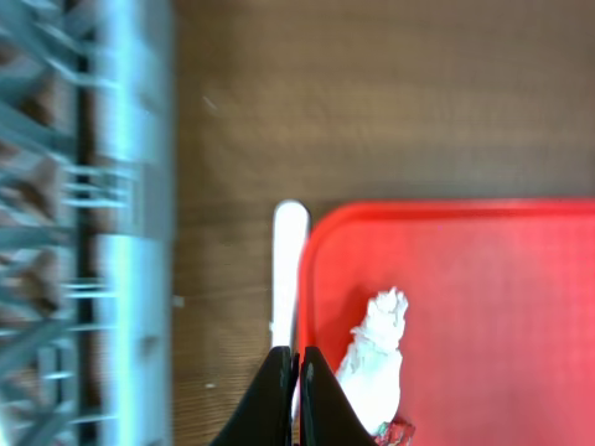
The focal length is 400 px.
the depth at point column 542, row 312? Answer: It's 30.2 centimeters away.
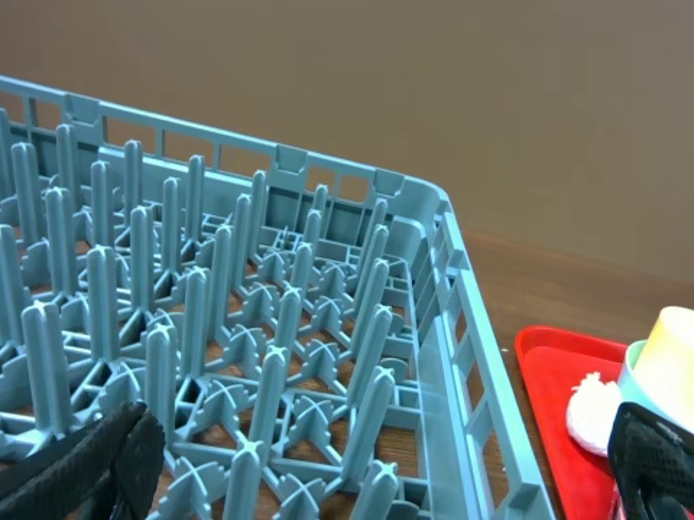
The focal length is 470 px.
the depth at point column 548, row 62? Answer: It's 50.9 centimeters away.
